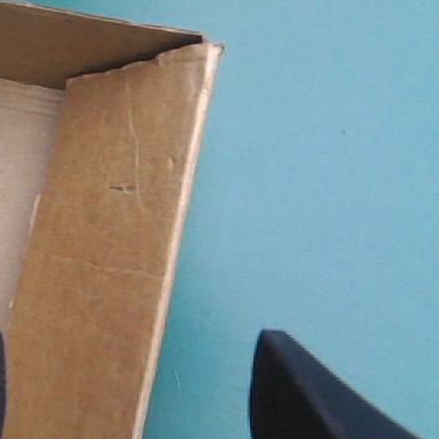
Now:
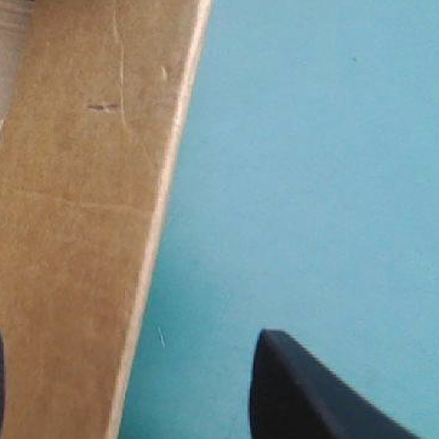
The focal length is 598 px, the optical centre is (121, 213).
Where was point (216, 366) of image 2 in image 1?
[226, 405]
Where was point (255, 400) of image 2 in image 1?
on the gripper
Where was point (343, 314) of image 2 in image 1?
[338, 358]
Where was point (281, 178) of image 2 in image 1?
[280, 238]
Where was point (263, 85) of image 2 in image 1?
[262, 156]
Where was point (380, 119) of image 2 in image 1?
[366, 184]
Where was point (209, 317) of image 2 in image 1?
[218, 361]
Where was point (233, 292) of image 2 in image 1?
[239, 339]
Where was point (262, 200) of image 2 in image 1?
[263, 257]
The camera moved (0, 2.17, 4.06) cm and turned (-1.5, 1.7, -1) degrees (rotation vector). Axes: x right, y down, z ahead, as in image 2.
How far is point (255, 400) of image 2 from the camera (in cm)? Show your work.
Same point in image 1: it moves with the camera, so can't triangulate
Estimated depth ~ 11.9 cm
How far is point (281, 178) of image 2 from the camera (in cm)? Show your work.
Same point in image 1: (280, 238)
Lens distortion: small
With the camera's turn undone = (280, 238) rotated by (1.5, -1.7, 1) degrees = (261, 225)
Shift in y = 225 - 178 = 47 px
Pixels from centre = 225 - 213 = 12 px
Depth = (focal length * move down - pixels from centre * move ahead) / shift = (598 * 2.17 - 12 * 4.06) / 47 = (1297.66 - 48.72) / 47 = 1248.94 / 47 = 26.6 cm
